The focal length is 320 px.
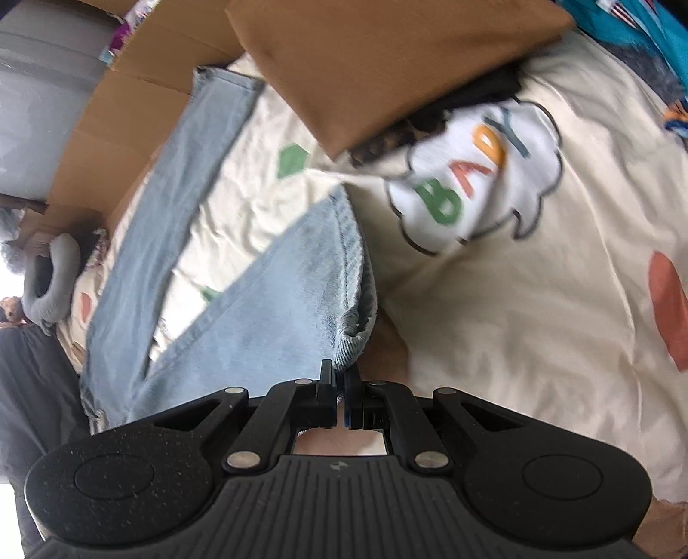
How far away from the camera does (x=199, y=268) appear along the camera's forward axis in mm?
428

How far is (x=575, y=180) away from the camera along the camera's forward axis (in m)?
0.193

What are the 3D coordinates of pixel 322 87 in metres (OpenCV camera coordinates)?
(-0.019, -0.187, 0.244)

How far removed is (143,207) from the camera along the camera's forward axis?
543mm

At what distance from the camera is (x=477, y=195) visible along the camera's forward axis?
0.227 m

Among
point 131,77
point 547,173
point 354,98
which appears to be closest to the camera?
point 547,173

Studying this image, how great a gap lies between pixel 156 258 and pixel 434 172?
46.7 cm

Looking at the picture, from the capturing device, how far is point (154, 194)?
52.2cm

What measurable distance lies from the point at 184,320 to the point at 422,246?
0.368m

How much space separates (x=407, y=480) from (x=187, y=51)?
0.624 metres

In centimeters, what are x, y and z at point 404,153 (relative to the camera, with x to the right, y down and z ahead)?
(5.6, -13.1, 27.2)

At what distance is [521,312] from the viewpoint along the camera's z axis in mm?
218

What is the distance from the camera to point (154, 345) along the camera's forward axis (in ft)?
1.619

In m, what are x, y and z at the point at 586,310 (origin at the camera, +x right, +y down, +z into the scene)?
(0.181, 0.011, 0.187)

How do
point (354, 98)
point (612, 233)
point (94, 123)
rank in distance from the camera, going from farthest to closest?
point (94, 123), point (354, 98), point (612, 233)

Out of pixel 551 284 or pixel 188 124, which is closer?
pixel 551 284

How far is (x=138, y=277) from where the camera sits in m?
0.527

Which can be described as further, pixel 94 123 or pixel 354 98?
pixel 94 123

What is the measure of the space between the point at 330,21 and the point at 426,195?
0.623 feet

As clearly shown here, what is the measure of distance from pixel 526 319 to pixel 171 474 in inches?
9.49

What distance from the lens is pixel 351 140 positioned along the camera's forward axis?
0.265 metres

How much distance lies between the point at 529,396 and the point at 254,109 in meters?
0.480

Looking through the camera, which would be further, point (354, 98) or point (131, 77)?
point (131, 77)
